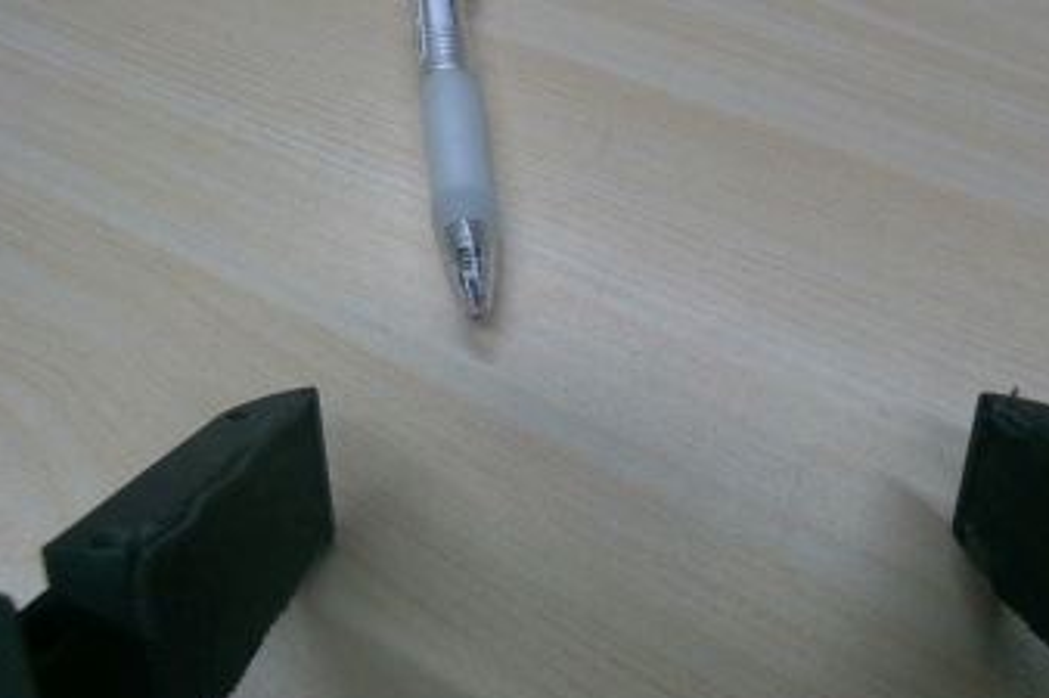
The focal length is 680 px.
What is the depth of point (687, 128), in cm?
13.9
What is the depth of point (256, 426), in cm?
7.3
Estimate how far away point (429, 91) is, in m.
0.132
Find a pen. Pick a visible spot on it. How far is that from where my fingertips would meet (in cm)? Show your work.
Where the fingertips would meet: pixel (632, 411), depth ≈ 11.2 cm
Pen: pixel (457, 153), depth ≈ 12.4 cm
Forward = object depth − fingertip depth = 12.4 − 11.2 = 1.2 cm
Right of the fingertips ≈ -3.1 cm
Down from the fingertips ≈ -4.7 cm
Straight-line distance = √(forward² + right² + down²) = √(1.2² + (-3.1)² + (-4.7)²) = 5.8 cm
